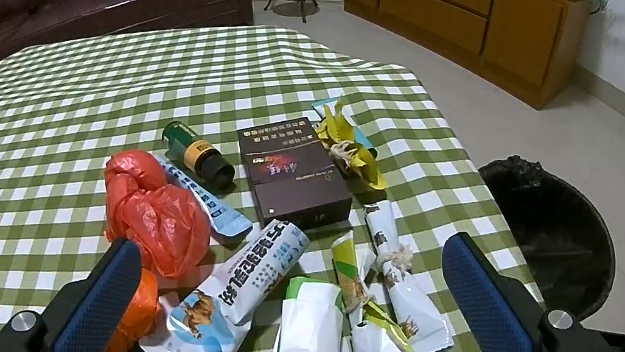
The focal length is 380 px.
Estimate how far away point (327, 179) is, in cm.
22.7
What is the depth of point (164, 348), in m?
0.15
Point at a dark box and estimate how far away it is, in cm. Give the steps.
Pixel: (297, 186)
Edge pixels: (250, 187), (333, 163)
Span in pixels = √((333 - 250)² + (187 - 163)²) = 86 px
Actual span ≈ 5.6 cm
Depth = focal length · actual span / span in pixels = 380 · 5.6 / 86 = 24.7 cm
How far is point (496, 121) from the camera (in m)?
1.31
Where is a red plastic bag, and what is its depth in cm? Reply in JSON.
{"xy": [155, 213], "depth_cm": 18.9}
